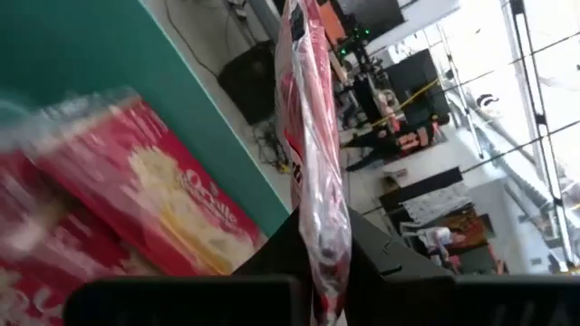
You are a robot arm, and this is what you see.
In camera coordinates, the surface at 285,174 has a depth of 8.6ft.
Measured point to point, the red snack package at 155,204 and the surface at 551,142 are 14.3ft apart.
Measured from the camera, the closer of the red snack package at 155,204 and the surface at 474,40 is the red snack package at 155,204.
